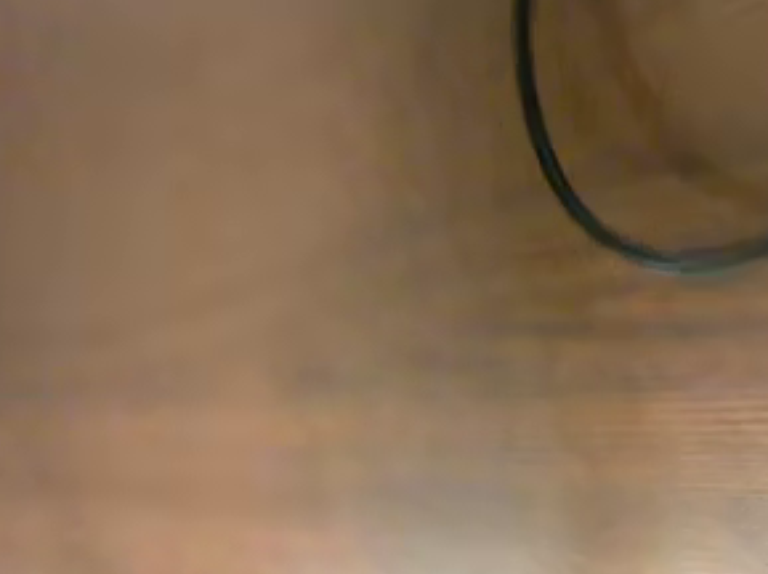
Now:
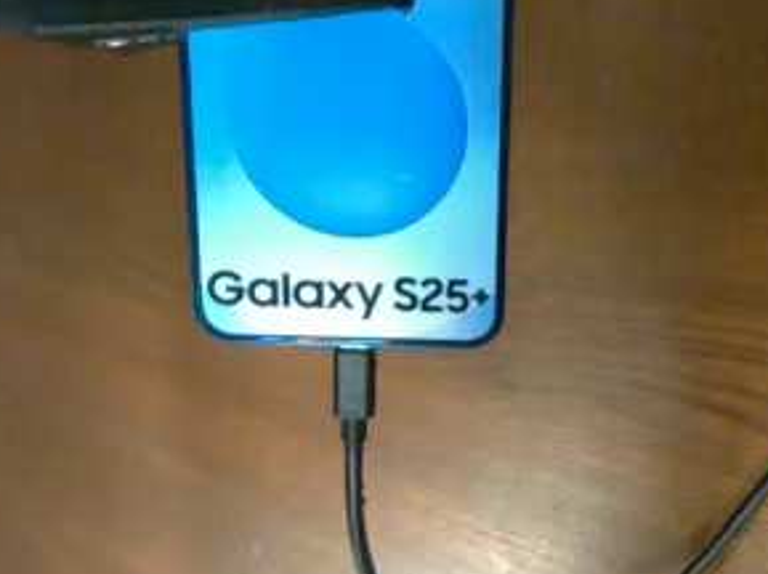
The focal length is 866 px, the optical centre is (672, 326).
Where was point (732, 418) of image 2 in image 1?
[538, 334]
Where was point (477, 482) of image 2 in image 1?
[328, 501]
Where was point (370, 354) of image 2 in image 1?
moved
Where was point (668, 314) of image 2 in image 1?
[454, 244]
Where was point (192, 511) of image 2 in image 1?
out of view
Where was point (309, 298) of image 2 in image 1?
moved
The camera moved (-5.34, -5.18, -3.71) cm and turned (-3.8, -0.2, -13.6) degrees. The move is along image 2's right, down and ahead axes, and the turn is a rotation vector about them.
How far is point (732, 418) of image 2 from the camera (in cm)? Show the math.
In image 1: (538, 334)
Lens distortion: small
Corrected for the turn = (538, 334) rotated by (3.8, 0.2, 13.6) degrees = (549, 246)
Parallax in x = 549 - 732 = -183 px
Pixels from centre = 549 - 672 = -123 px
Depth = (focal length * move right - pixels from centre * move ahead) / parallax = (866 * (-5.34) - (-123) * (-3.71)) / (-183) = (-4624.44 - 456.33) / (-183) = -5080.77 / (-183) = 27.8 cm
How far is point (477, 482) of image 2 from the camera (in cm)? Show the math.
In image 1: (328, 501)
Lens distortion: small
Corrected for the turn = (328, 501) rotated by (3.8, 0.2, 13.6) degrees = (310, 358)
Parallax in x = 310 - 477 = -167 px
Pixels from centre = 310 - 672 = -362 px
Depth = (focal length * move right - pixels from centre * move ahead) / parallax = (866 * (-5.34) - (-362) * (-3.71)) / (-167) = (-4624.44 - 1343.02) / (-167) = -5967.46 / (-167) = 35.7 cm
